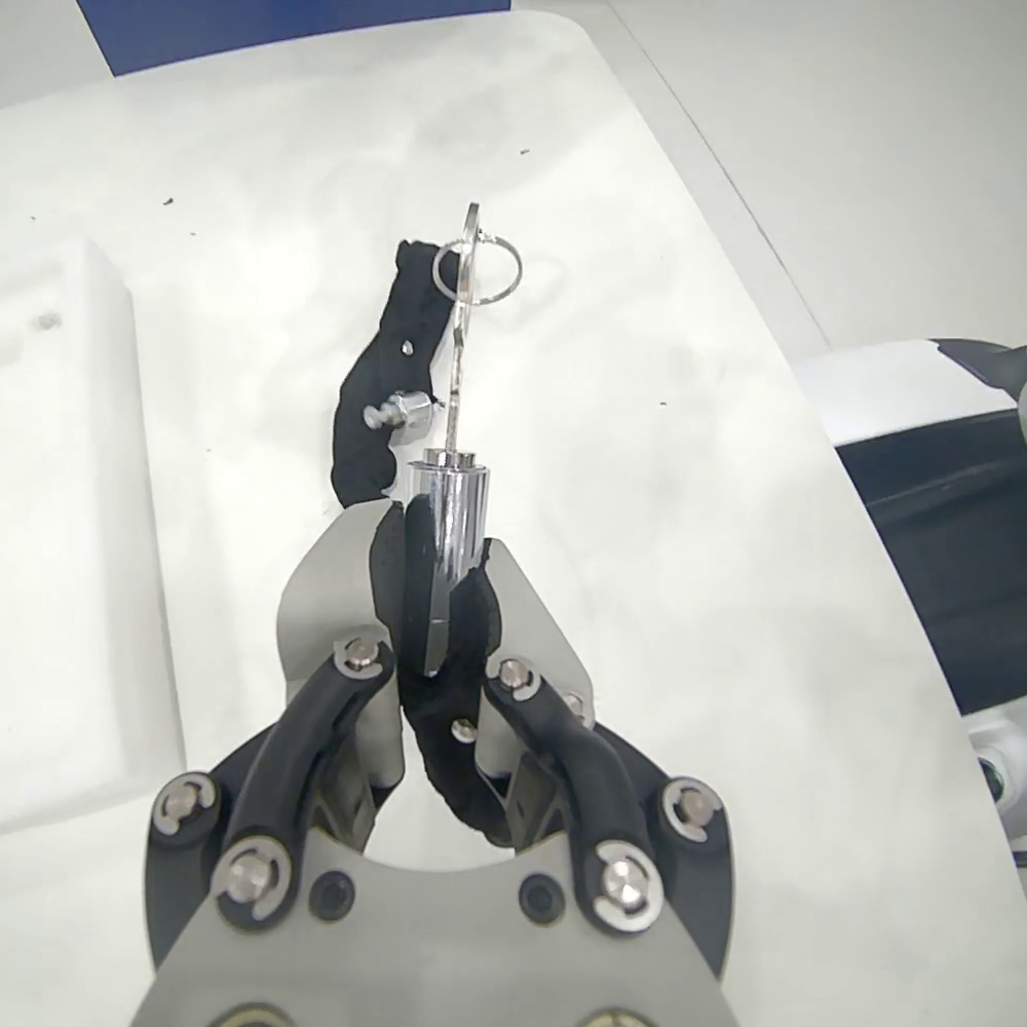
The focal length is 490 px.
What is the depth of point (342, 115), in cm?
36.4
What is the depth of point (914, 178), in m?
1.20
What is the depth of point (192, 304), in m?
0.30
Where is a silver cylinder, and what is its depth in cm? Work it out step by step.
Position in the image: (444, 547)
Edge pixels: (437, 672), (450, 452)
Size in pixels = √((450 − 437)² + (672 − 452)²) = 220 px
True size ≈ 5.3 cm
Distance = focal length × true size / size in pixels = 490 × 5.3 / 220 = 11.8 cm
